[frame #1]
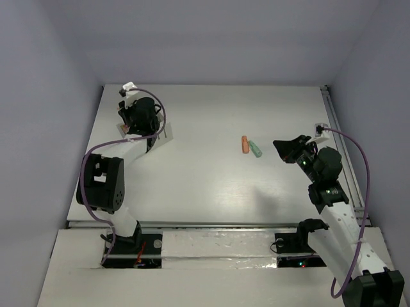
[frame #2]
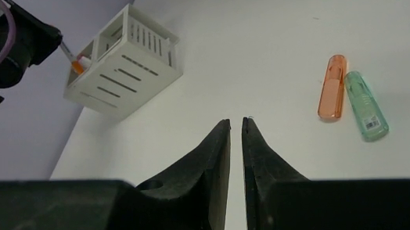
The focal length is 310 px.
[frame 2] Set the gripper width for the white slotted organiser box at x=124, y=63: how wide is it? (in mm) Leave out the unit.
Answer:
153
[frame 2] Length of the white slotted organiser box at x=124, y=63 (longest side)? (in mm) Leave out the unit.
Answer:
219
